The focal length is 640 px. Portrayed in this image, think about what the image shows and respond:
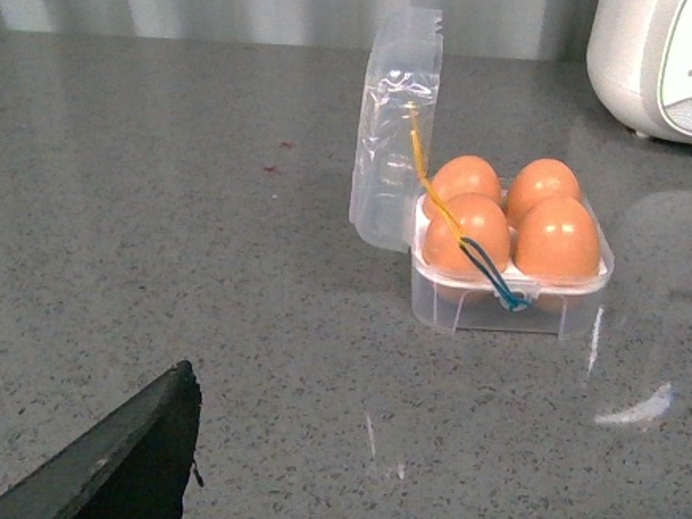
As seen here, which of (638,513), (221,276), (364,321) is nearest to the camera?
(638,513)

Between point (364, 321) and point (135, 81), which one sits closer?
point (364, 321)

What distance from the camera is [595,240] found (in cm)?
30.0

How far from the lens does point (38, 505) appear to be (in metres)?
0.07

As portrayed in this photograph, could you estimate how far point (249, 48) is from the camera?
74.6 cm

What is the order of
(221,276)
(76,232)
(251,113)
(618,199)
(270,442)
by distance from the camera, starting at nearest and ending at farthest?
1. (270,442)
2. (221,276)
3. (76,232)
4. (618,199)
5. (251,113)

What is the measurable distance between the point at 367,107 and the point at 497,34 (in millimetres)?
522

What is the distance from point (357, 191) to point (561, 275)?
104mm

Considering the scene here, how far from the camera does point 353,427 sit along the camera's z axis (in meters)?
0.26

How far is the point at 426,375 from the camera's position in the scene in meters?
0.29

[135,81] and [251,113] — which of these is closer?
[251,113]

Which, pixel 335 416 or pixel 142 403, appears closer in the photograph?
pixel 142 403

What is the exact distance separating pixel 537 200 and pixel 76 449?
0.28 m

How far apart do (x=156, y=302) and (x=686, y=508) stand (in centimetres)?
26.0

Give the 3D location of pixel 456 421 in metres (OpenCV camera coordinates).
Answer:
(0.047, 0.068, 0.266)

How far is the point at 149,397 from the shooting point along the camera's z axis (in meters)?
0.09

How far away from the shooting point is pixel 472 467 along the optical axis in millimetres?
246

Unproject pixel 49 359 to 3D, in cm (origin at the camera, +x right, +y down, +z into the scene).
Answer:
(-13.5, 4.6, 30.2)

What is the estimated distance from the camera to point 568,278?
0.29m

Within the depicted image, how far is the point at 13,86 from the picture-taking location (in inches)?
24.41

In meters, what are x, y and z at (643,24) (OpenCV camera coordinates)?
(0.230, -0.182, 0.468)

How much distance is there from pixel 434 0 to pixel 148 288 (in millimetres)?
517

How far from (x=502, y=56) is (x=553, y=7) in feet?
0.25
